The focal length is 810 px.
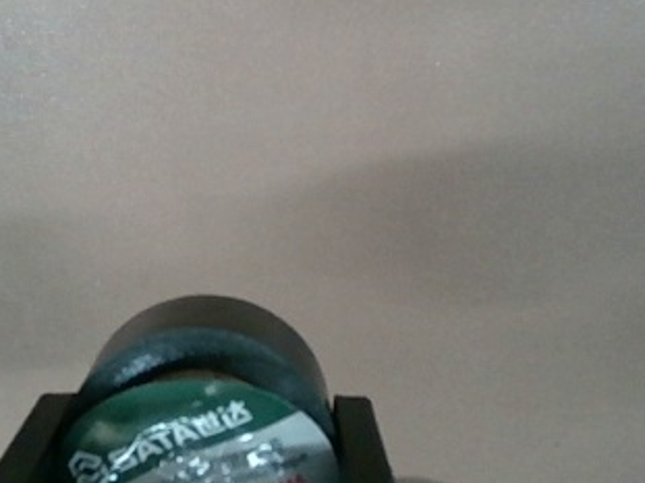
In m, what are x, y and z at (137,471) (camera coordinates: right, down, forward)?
(-0.031, 0.038, 0.135)

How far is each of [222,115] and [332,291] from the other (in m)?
0.07

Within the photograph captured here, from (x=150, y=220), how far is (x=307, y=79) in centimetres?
7.1

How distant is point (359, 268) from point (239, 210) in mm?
46

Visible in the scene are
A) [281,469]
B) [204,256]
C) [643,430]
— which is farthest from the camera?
[643,430]

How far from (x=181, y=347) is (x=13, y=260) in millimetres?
157

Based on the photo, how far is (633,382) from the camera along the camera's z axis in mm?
297

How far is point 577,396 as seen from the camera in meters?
0.30

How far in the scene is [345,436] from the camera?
146mm

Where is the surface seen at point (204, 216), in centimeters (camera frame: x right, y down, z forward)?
(-4.0, -0.9, 27.0)

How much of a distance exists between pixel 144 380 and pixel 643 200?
0.656 ft

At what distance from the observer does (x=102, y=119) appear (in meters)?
0.26

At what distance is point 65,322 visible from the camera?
27.9 centimetres

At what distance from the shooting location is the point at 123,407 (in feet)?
0.43

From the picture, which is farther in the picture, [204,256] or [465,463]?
[465,463]

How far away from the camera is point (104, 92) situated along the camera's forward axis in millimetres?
255

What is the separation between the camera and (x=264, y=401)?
133 millimetres

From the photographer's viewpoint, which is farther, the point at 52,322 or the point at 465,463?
the point at 465,463

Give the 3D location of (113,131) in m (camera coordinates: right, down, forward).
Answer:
(-0.069, -0.036, 0.259)

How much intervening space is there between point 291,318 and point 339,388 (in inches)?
1.25

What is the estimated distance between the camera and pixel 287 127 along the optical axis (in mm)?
262

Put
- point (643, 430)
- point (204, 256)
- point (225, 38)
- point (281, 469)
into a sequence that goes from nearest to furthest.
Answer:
point (281, 469) < point (225, 38) < point (204, 256) < point (643, 430)
